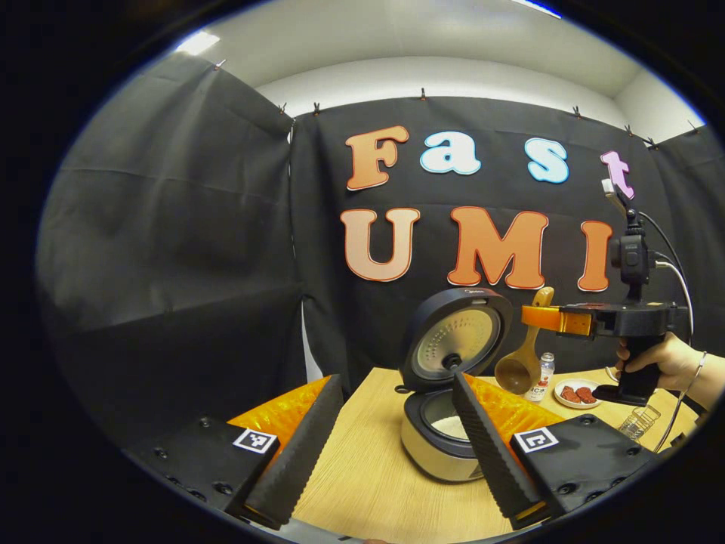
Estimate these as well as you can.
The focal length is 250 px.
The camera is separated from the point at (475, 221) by 747 mm.
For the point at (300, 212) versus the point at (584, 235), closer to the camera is the point at (584, 235).
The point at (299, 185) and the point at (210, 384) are 943 mm apart.
